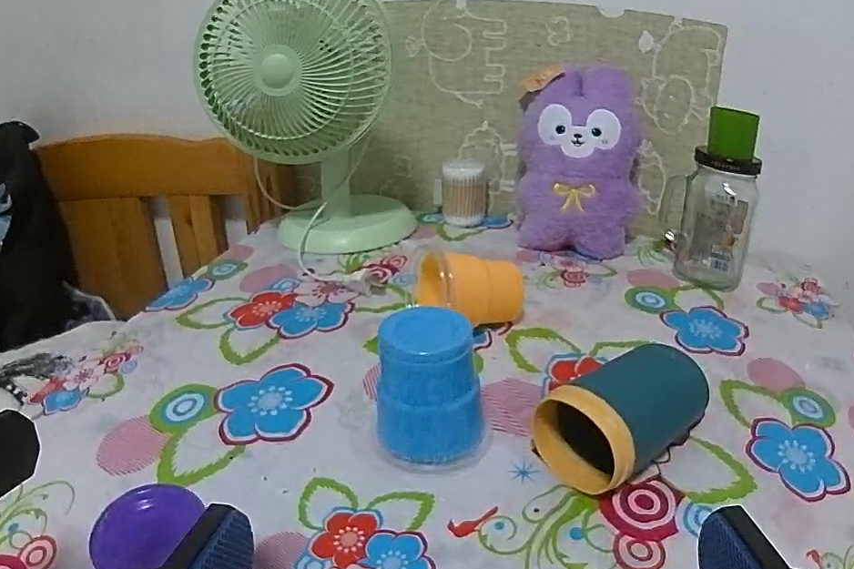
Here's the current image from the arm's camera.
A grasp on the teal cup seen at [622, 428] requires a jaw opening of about 7 centimetres.
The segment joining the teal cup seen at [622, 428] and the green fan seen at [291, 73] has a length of 44 centimetres.
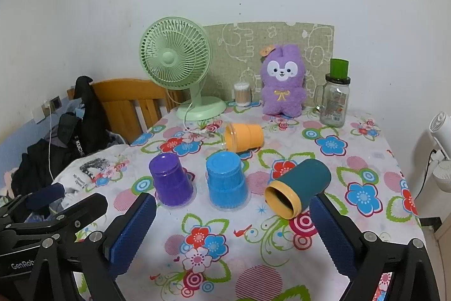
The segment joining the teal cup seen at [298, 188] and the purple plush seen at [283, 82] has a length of 36 centimetres.
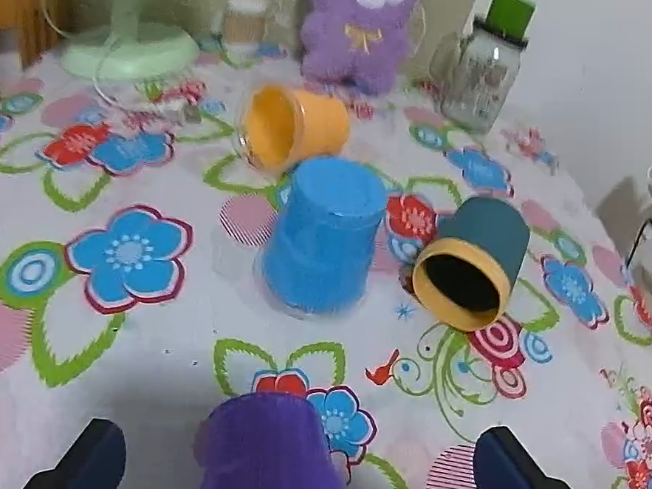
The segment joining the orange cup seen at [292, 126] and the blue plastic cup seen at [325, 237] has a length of 16 centimetres.
